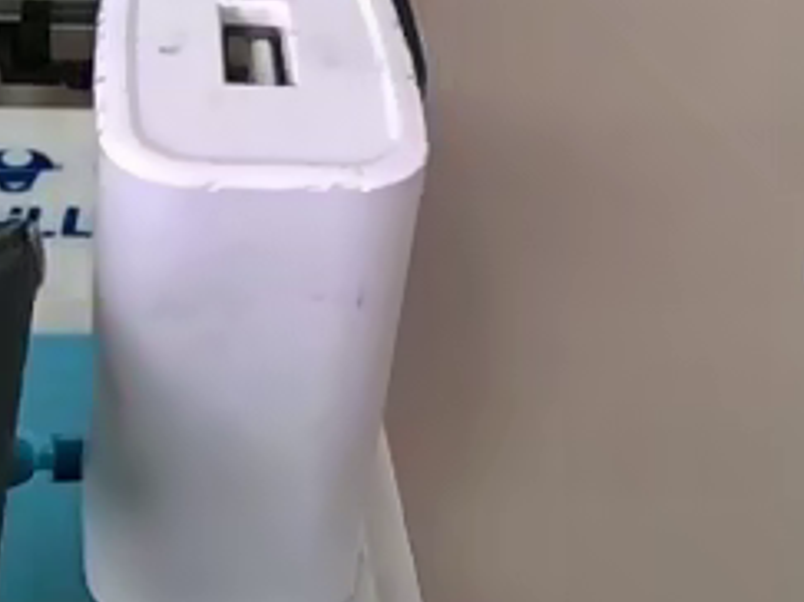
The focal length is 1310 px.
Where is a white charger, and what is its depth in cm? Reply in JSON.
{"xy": [246, 305], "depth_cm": 9.2}
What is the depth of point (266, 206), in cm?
8.8
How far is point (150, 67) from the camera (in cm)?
9.6
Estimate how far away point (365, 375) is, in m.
0.097
